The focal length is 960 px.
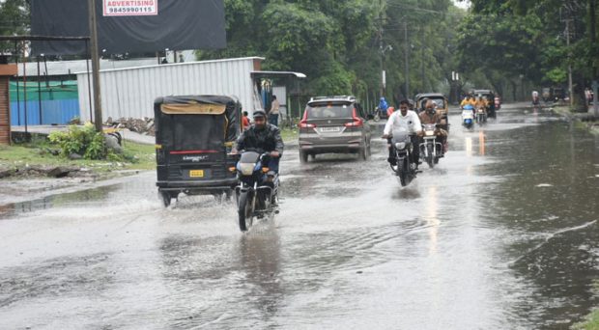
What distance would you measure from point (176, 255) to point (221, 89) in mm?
31607

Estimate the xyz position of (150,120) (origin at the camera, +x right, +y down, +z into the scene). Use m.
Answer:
(-6.66, -2.01, 42.88)

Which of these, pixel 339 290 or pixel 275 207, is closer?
pixel 339 290

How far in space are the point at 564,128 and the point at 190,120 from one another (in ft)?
83.9

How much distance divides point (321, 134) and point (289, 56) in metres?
34.3

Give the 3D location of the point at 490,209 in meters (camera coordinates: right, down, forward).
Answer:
(2.93, 0.69, 14.74)

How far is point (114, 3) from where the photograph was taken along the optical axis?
47250mm

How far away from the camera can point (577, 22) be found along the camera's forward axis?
59188 mm

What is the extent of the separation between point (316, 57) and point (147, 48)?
60.2 ft

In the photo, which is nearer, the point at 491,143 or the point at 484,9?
the point at 491,143

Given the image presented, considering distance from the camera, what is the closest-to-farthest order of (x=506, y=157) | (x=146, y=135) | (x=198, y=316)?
(x=198, y=316)
(x=506, y=157)
(x=146, y=135)

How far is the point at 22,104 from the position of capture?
4800cm

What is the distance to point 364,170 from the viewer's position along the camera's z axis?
77.2 ft

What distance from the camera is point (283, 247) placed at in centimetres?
1184

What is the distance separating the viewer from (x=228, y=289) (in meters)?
9.26

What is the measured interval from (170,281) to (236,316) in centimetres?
195

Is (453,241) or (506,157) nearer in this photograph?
(453,241)

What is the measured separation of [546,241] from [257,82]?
109ft

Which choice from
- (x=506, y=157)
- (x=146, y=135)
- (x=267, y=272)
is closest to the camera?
(x=267, y=272)

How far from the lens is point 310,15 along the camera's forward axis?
60.3m

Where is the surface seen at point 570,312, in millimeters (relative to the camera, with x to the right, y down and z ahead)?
(2238, 1216, 7930)

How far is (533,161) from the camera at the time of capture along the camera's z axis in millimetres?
23656

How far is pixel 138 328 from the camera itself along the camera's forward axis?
779 cm
